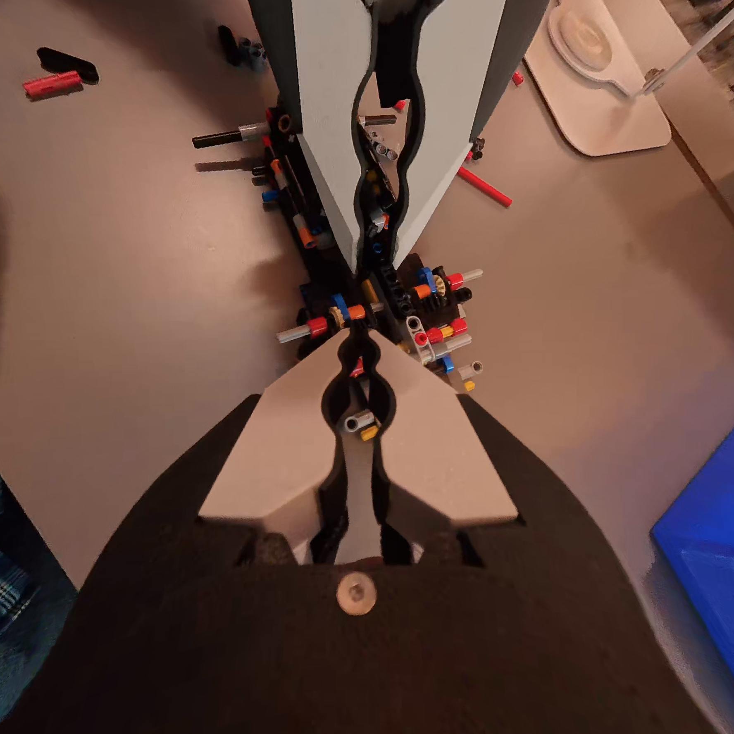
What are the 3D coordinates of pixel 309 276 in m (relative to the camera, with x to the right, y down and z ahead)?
(-0.032, -0.050, 0.180)

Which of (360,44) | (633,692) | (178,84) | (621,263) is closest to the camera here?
(633,692)

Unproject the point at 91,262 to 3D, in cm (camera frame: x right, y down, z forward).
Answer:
(-12.3, -4.7, 14.5)

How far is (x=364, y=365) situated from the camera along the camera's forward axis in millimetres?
130

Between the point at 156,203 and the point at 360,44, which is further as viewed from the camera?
the point at 156,203

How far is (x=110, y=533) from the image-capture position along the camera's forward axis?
0.420ft

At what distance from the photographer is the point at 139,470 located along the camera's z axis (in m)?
0.136

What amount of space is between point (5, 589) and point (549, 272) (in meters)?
0.404

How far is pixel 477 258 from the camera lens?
0.225 meters

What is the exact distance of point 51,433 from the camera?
0.128 m

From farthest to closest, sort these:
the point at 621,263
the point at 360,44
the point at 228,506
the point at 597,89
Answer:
the point at 597,89 > the point at 621,263 > the point at 360,44 > the point at 228,506

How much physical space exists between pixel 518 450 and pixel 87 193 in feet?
0.675

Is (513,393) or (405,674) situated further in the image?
(513,393)

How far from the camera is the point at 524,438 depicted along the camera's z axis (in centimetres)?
20.6

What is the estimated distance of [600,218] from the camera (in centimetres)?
28.2

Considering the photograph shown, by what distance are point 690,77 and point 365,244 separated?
0.539 metres

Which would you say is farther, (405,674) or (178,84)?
(178,84)

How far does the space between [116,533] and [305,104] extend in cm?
13.5

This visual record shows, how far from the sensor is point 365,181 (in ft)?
0.548

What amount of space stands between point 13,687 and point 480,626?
0.334 meters

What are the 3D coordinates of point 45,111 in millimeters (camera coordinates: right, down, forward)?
(-151, -120, 151)

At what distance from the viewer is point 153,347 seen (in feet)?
0.482

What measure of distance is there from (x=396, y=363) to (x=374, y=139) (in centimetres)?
17.5
